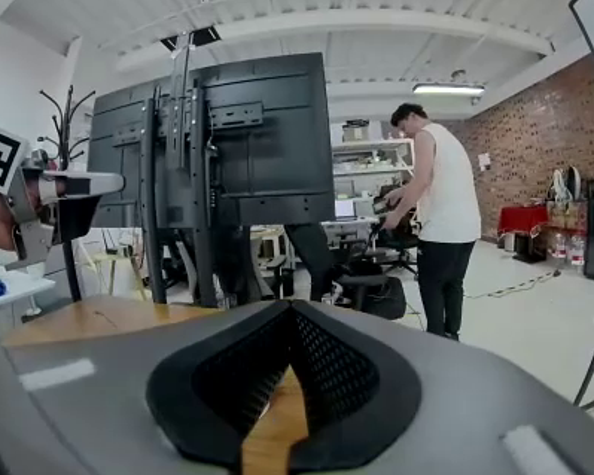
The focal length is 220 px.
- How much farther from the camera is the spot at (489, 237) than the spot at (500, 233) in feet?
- Approx. 2.1 feet
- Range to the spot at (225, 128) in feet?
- Approx. 2.2 feet
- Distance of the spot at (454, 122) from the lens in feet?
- Approx. 10.9 feet
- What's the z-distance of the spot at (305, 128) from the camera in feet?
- Approx. 2.3 feet
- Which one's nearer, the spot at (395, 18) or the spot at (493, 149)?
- The spot at (395, 18)
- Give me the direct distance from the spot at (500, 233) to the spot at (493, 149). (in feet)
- Approx. 4.4 feet
